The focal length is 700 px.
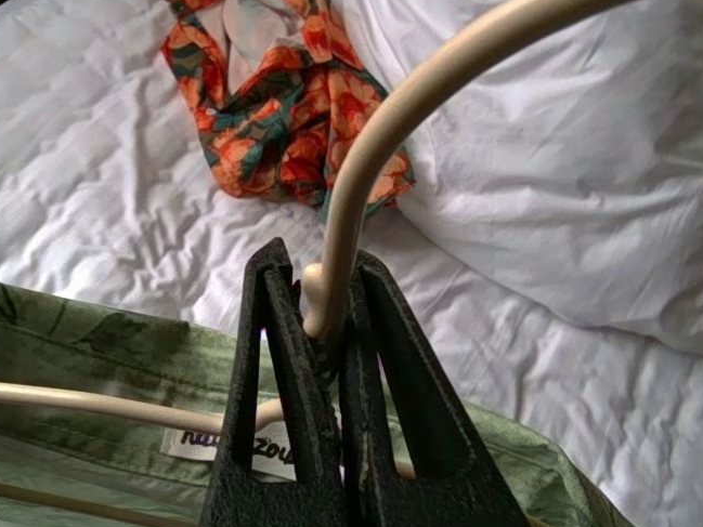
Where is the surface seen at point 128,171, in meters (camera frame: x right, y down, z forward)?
(-0.266, -0.109, 0.808)

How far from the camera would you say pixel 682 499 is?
826mm

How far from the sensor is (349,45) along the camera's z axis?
0.909 meters

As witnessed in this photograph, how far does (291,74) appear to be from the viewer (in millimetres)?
828

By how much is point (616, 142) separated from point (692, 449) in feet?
1.245

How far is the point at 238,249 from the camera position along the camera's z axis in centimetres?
81.0

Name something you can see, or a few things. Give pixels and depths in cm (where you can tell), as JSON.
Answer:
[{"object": "orange patterned garment", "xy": [281, 82], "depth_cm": 82.7}, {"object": "white pillow", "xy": [610, 148], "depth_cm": 81.0}, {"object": "hanger", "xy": [392, 105]}]

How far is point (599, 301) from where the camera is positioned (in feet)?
2.887

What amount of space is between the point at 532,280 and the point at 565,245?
63 mm

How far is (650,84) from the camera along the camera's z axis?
79.3 centimetres

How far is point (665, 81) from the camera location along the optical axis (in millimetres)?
795

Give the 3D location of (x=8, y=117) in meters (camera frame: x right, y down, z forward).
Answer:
(-0.405, -0.173, 0.785)

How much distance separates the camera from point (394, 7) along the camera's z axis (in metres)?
0.889

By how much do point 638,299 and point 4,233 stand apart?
0.728 meters

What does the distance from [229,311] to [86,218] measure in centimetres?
19.1
